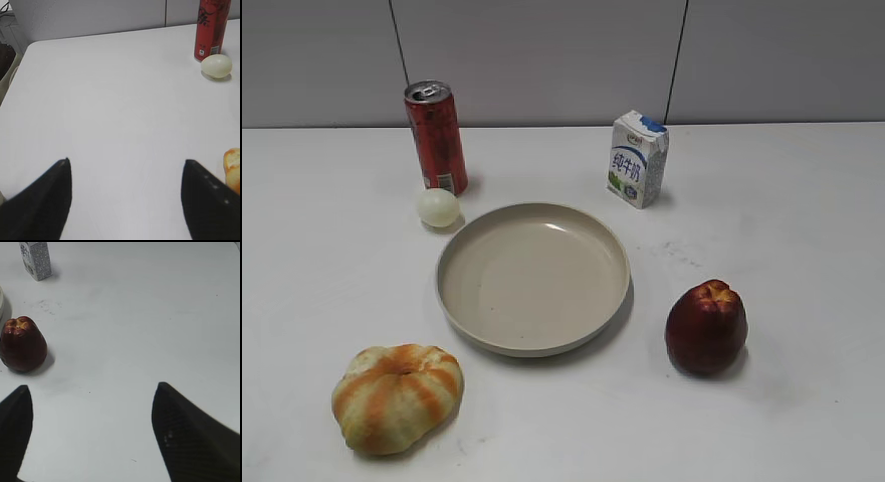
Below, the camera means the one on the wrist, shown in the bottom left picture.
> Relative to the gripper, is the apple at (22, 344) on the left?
yes
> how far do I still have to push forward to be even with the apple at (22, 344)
Around 22.2 cm forward.
